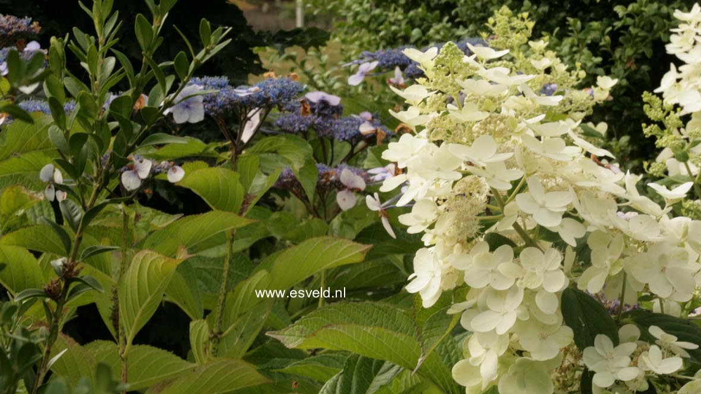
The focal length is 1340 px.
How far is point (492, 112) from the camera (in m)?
0.844
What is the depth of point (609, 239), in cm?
82.4
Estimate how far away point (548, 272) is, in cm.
79.4
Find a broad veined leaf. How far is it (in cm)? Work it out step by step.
Pixel: (370, 338)
Endpoints: (268, 333), (462, 390)
Size in the image = √((462 - 268)² + (390 - 333)²) = 202 px
True size ≈ 13.5 cm
Distance from the camera = focal length · true size / size in the image = 1340 · 13.5 / 202 = 89.6 cm
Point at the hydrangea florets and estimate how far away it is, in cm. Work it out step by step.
Pixel: (531, 210)
Endpoints: (443, 47), (570, 340)
Size in the image = √((570 - 443)² + (340 - 47)²) = 319 px
True size ≈ 19.7 cm
Distance from the camera = focal length · true size / size in the image = 1340 · 19.7 / 319 = 82.8 cm
